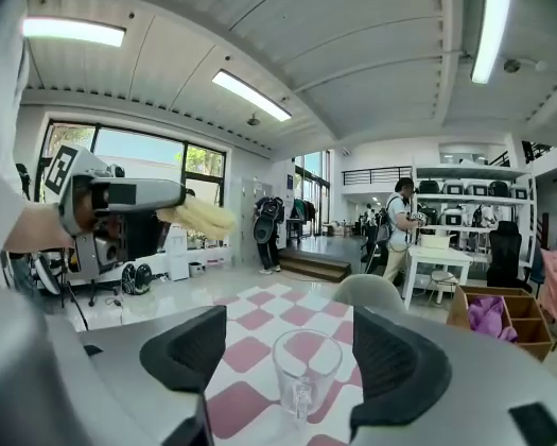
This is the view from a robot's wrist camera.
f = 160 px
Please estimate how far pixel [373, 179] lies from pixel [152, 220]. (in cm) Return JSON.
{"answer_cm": 624.6}
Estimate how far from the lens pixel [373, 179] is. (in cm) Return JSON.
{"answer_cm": 507.9}
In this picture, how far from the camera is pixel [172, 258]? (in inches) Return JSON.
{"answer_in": 92.7}
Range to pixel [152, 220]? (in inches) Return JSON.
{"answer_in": 6.6}
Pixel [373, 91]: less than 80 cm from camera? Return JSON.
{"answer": false}
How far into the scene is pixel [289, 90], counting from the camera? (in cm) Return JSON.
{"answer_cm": 174.6}
